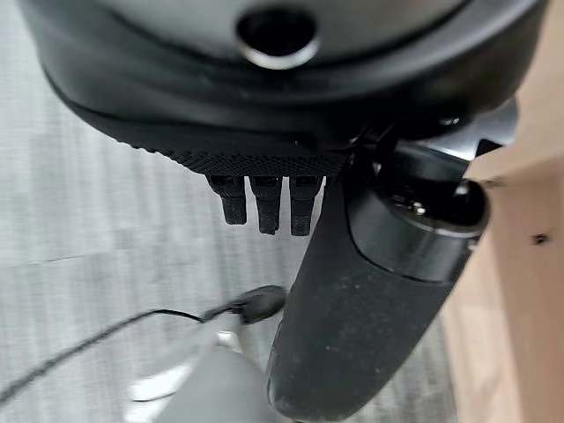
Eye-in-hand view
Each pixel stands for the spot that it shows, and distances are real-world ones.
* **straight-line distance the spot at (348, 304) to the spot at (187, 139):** 5.2 centimetres
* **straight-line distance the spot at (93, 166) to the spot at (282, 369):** 58.6 centimetres
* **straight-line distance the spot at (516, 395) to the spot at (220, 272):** 59.9 centimetres
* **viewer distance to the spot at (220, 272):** 52.6 centimetres
